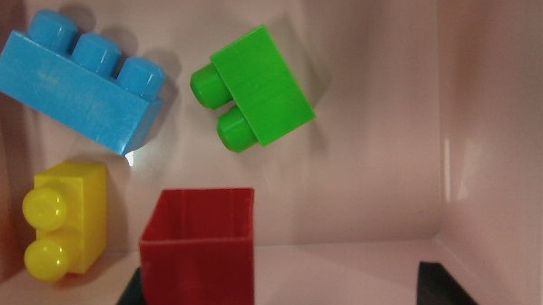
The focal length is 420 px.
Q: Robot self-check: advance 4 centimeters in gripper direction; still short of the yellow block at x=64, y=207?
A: Yes
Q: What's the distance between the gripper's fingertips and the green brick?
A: About 12.6 centimeters
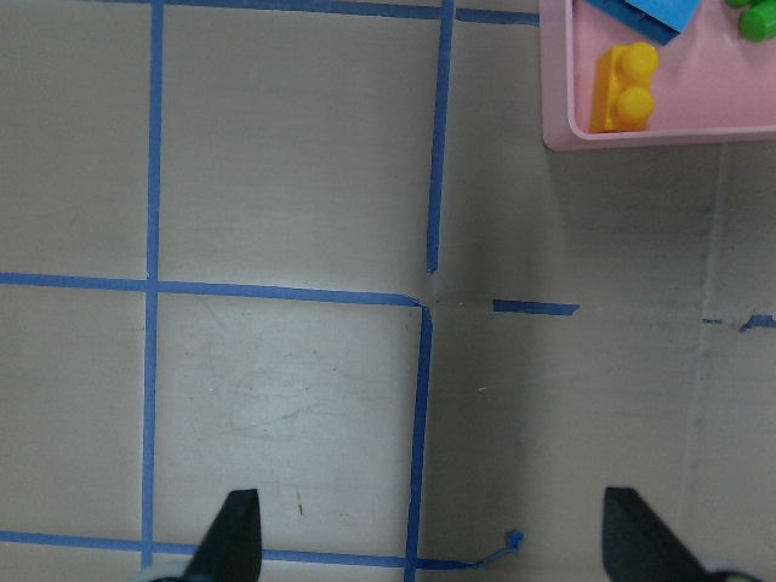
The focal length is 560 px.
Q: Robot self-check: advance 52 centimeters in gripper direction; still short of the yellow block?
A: No
